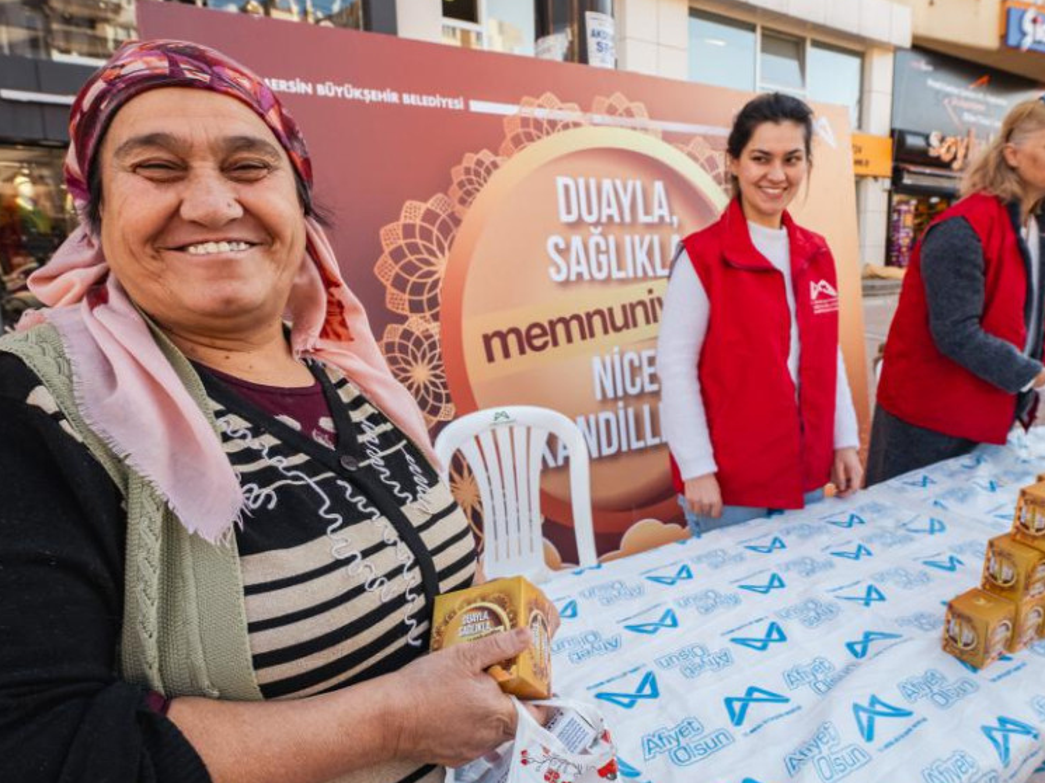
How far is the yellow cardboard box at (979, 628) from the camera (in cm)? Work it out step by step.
Opposite edges: (979, 588), (979, 669)
Real span ≈ 15.6 cm
Apparent span = 669 − 588 = 81 px
Focal length ≈ 650 px
Distance from the camera = focal length × real span / apparent span = 650 × 15.6 / 81 = 125.2 cm
